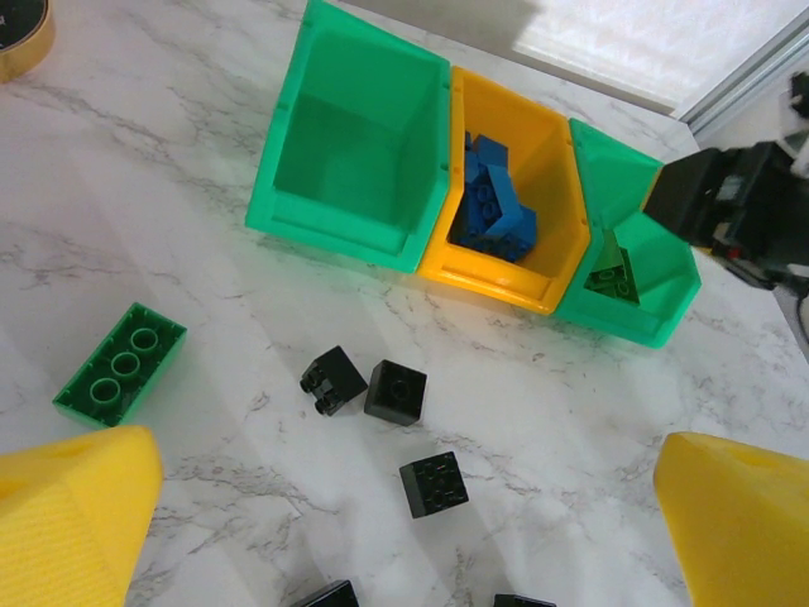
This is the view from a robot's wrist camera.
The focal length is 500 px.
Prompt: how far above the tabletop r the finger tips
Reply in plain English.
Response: The tips are 0.208m up.

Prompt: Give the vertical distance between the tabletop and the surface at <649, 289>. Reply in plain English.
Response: Its height is 0.037m.

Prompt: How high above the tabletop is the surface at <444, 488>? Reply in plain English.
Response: Its height is 0.021m.

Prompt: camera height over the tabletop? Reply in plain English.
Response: The camera is at 0.297m.

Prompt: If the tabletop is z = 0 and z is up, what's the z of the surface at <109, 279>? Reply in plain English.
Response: Its height is 0.000m.

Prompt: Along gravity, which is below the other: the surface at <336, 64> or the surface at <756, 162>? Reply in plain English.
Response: It's the surface at <336, 64>.

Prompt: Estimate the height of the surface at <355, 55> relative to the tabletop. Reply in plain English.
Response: Its height is 0.058m.

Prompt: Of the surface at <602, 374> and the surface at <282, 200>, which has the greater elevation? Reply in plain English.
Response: The surface at <282, 200> is higher.

